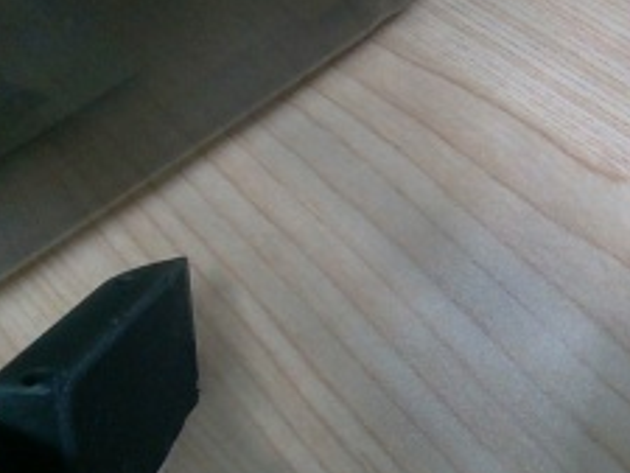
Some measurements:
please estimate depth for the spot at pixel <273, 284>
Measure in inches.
Close to 4.4 inches.
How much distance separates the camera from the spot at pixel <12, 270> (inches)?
Estimated at 4.5 inches.
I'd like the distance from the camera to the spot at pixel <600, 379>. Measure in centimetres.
Roughly 9.6 centimetres from the viewpoint.
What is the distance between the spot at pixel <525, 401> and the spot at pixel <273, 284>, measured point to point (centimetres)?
4.8 centimetres
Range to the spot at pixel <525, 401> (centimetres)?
Approximately 9.6 centimetres.
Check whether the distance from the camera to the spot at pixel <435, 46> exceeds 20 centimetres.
no
